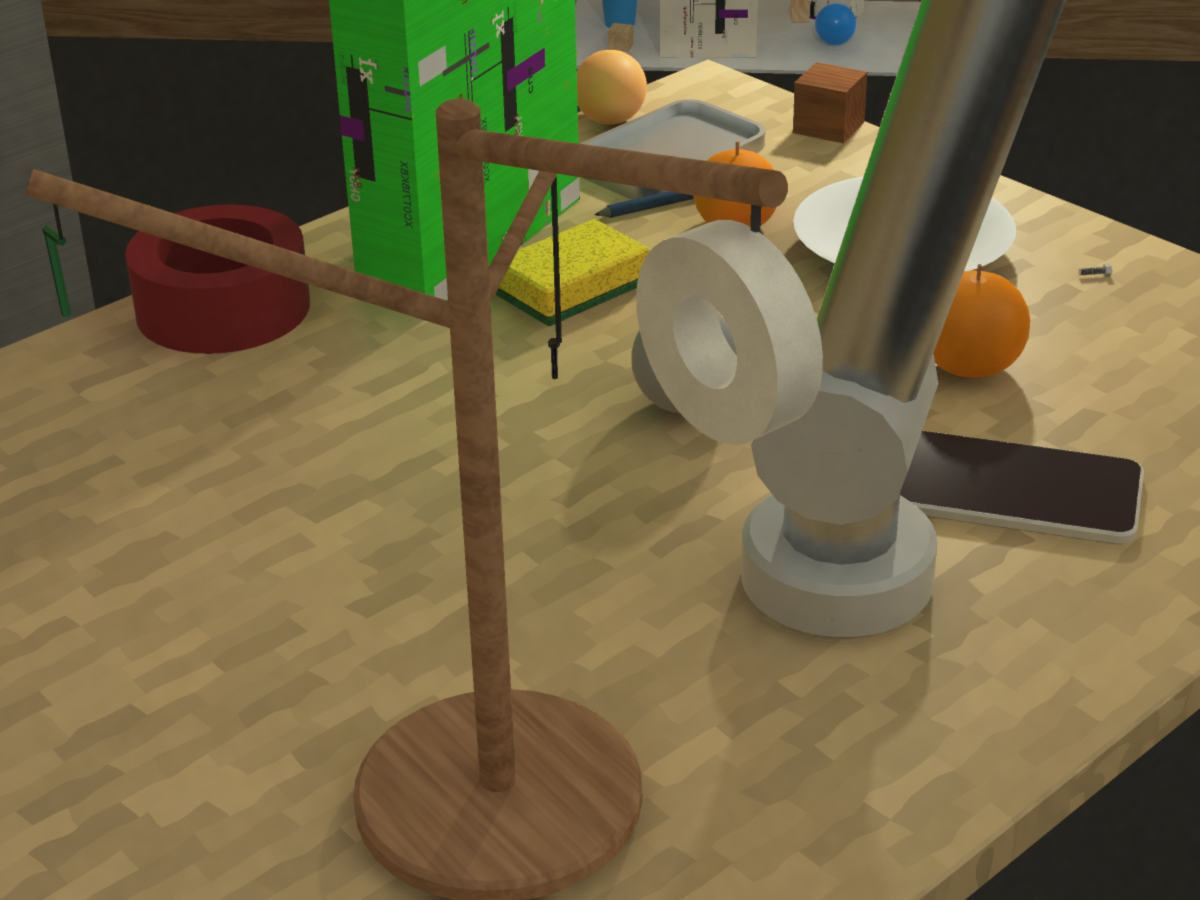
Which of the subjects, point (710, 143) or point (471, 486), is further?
point (710, 143)

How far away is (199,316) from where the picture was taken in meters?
1.31

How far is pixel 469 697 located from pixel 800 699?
0.546 feet

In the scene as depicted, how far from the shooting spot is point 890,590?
1.06 metres

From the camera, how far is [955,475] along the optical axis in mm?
1183

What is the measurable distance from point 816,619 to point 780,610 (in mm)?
21

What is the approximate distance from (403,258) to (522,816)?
49.6 centimetres

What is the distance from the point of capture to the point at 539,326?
4.417ft

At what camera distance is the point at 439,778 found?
973 millimetres

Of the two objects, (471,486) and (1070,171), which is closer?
(471,486)

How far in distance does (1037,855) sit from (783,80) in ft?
6.64

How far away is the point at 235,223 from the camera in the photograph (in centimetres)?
137.8

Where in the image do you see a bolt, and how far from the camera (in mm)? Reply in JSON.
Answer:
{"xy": [1097, 270], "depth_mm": 1386}

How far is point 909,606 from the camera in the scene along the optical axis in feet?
3.53

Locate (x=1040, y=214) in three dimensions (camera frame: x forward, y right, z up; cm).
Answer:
(146.4, 31.3, 16.7)

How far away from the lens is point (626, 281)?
137.5 centimetres

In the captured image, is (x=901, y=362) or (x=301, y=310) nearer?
(x=901, y=362)

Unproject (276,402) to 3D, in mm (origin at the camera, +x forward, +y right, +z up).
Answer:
(1275, -200, 29)
